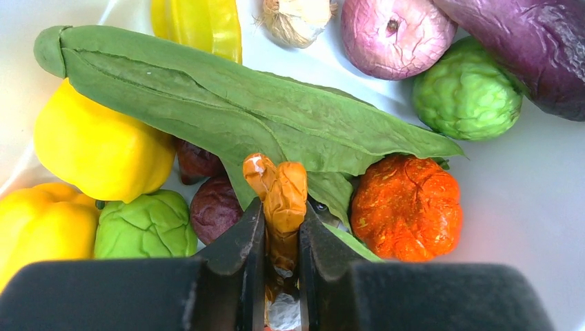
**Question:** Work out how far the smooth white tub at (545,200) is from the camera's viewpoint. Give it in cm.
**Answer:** About 17.1 centimeters from the camera.

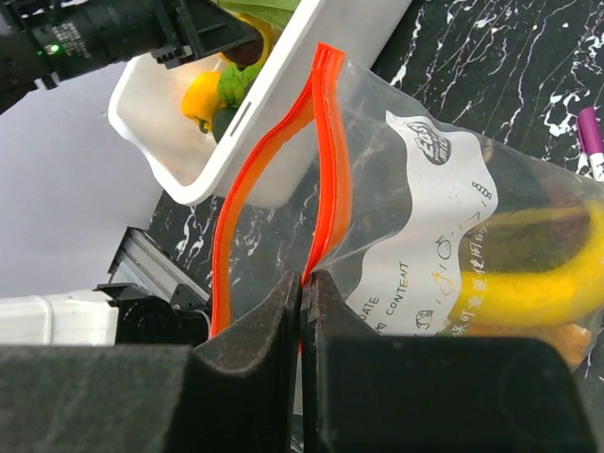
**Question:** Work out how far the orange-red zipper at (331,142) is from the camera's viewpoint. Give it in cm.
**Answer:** About 15.1 centimeters from the camera.

